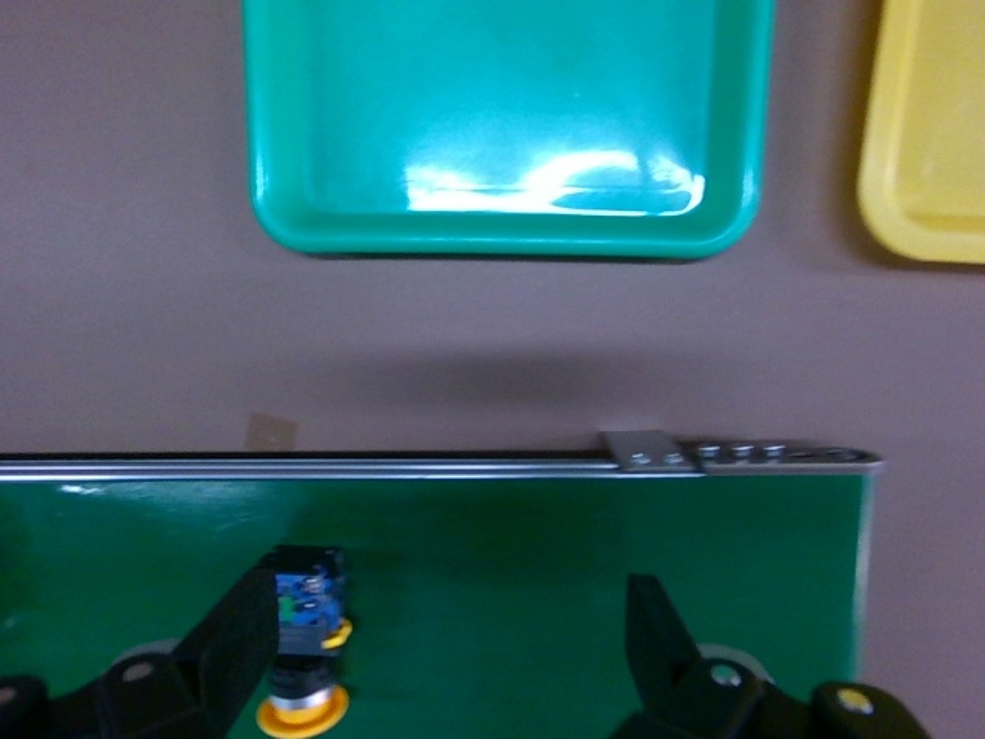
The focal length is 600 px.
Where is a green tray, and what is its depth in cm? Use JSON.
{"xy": [428, 127], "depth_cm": 31.1}
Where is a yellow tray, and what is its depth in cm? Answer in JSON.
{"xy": [921, 177], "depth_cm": 29.9}
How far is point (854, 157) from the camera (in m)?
0.300
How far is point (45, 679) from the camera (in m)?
0.293
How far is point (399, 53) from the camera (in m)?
0.306
